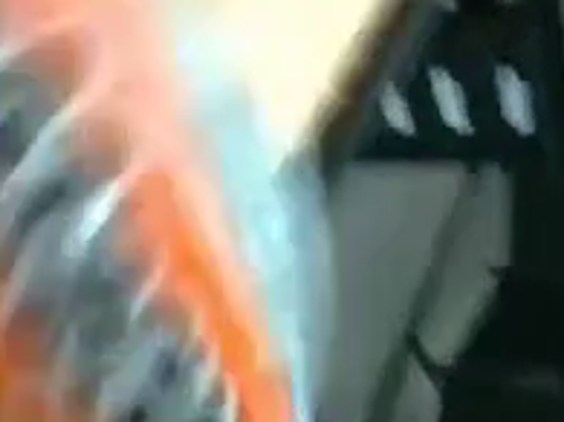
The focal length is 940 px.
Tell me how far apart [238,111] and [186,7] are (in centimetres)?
4.4

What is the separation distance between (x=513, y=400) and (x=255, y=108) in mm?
2425

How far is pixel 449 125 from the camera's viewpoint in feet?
2.313

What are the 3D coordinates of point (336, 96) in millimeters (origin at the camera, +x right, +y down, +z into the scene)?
(21, -46, 405)

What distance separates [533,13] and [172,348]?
58.0cm

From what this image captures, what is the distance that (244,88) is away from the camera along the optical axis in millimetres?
340

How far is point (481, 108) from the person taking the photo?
2.250 ft

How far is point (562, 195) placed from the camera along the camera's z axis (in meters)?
0.726

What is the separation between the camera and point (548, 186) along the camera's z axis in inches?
28.40

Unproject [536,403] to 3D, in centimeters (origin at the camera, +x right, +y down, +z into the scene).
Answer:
(68.7, 53.0, 258.7)

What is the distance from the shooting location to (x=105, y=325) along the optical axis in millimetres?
85

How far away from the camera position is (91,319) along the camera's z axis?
0.085 meters

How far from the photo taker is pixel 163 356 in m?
0.083
